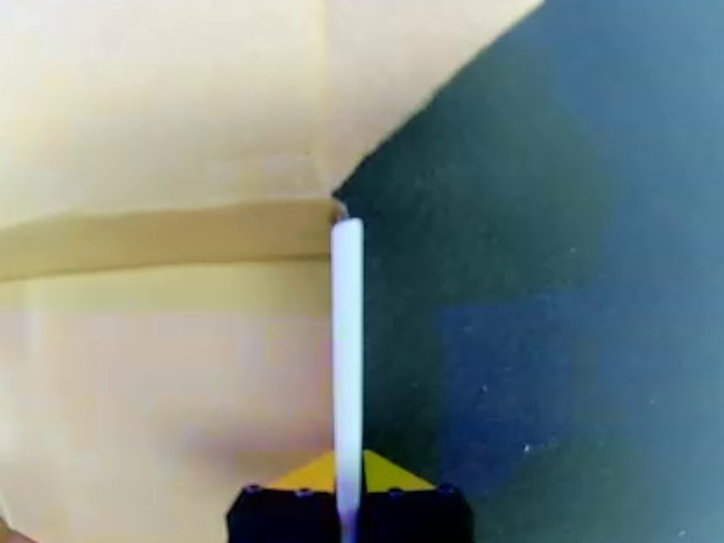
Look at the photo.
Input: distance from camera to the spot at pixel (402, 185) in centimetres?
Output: 10.8
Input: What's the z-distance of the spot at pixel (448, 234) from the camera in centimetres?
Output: 10.6
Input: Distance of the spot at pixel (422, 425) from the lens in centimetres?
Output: 10.1
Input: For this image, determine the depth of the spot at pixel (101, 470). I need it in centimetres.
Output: 11.9
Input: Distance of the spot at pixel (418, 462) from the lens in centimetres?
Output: 10.0
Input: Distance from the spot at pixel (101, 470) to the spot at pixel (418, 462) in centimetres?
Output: 14.5
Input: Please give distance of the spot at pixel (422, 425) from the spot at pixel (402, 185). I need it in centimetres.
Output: 7.2
